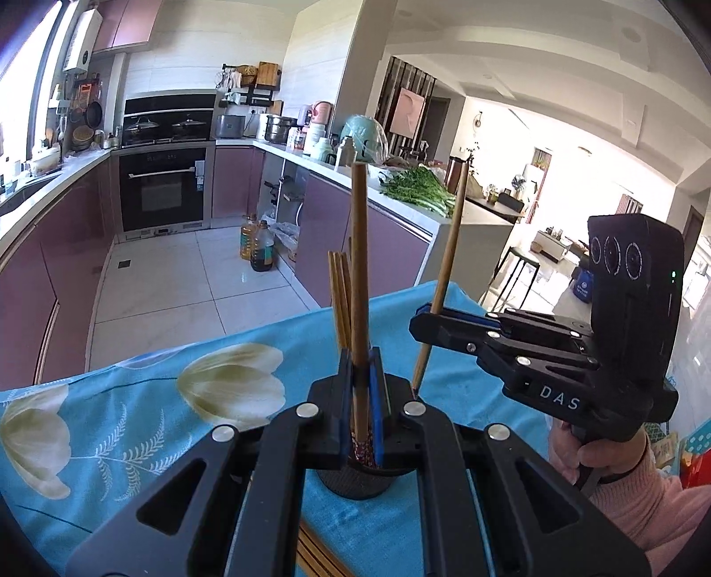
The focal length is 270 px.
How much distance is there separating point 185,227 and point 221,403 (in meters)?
2.237

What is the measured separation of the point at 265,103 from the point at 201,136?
79.4 centimetres

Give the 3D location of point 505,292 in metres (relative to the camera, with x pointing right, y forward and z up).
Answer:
(1.650, 2.772, -0.061)

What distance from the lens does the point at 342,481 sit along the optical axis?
18.7cm

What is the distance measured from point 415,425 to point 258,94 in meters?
2.907

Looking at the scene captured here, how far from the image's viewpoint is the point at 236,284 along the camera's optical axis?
1.599 meters

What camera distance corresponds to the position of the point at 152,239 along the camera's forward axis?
5.755 ft

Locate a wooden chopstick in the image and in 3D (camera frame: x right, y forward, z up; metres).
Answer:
[359,266], at (0.001, 0.108, 0.008)

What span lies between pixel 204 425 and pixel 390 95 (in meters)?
3.825

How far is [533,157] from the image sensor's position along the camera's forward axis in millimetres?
4622

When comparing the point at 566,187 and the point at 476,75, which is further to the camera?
the point at 566,187

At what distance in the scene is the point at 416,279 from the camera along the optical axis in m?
0.843

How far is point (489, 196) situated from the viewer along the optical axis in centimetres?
221.6

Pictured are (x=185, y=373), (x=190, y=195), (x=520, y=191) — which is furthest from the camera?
(x=520, y=191)

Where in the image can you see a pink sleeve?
[630, 488]

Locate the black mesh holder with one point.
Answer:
(356,482)

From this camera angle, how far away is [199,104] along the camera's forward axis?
1.691m

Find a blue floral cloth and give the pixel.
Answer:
(133, 422)

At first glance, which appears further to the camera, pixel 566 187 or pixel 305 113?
pixel 566 187

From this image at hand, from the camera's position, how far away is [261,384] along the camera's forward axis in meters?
0.284

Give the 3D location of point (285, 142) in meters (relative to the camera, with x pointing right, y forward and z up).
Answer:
(-0.547, 1.791, 1.080)
